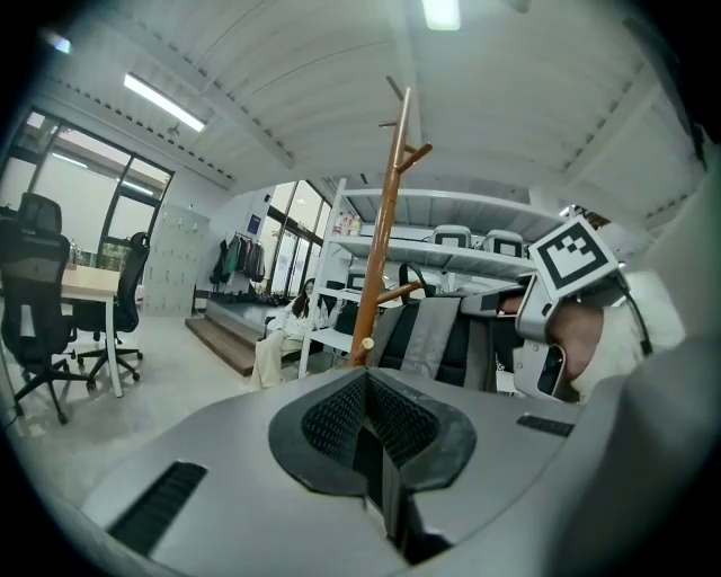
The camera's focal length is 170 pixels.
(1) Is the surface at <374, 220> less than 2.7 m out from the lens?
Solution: yes
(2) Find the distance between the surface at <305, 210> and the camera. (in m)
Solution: That's 5.914 m.
